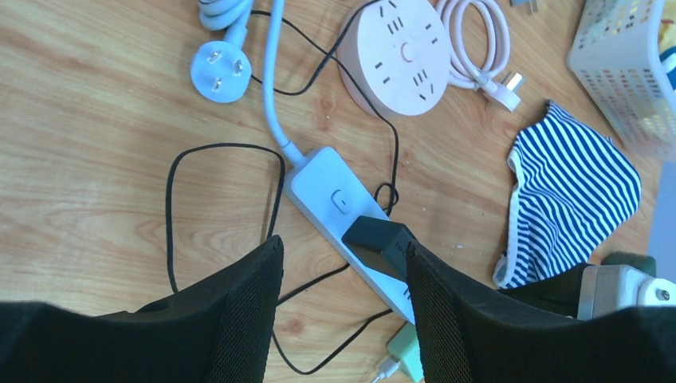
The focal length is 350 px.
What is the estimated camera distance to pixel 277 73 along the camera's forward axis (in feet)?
0.81

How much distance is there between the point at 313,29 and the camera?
260 mm

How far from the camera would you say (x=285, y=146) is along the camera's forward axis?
0.800 feet

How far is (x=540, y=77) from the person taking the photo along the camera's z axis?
435 millimetres

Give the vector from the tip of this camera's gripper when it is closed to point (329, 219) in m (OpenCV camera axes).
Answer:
(-0.009, -0.001, 0.092)

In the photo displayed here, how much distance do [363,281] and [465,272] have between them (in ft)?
0.46

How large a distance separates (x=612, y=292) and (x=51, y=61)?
1.060ft

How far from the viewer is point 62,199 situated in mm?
186

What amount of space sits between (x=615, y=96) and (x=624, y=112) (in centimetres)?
4.3

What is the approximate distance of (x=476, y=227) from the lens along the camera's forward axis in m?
0.38

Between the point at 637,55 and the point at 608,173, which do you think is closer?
the point at 637,55

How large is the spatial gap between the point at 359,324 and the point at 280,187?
14.3 centimetres

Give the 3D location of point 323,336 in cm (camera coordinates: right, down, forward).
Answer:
(-1.7, 11.7, 28.4)

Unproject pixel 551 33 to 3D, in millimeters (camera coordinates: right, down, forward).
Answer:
(268, -209, 441)

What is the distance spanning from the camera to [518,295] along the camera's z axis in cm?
29.3

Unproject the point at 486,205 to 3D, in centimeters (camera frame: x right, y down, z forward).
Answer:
(16.3, 1.2, 39.2)

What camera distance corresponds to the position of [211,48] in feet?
0.67

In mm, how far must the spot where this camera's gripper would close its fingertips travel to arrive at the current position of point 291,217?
119

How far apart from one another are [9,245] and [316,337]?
204 millimetres

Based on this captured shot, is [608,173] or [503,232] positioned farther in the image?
[608,173]

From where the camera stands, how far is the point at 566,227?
46.3 cm

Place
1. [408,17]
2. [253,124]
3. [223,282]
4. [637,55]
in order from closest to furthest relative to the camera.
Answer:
1. [223,282]
2. [253,124]
3. [408,17]
4. [637,55]

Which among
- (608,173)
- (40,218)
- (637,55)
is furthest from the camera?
(608,173)

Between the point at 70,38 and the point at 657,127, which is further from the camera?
the point at 657,127

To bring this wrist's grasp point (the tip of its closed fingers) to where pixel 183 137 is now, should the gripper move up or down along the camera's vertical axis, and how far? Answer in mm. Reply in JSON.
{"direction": "up", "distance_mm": 55}

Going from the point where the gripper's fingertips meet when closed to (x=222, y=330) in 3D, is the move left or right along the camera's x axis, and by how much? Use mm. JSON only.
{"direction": "left", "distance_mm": 26}

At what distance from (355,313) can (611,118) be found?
0.51 m
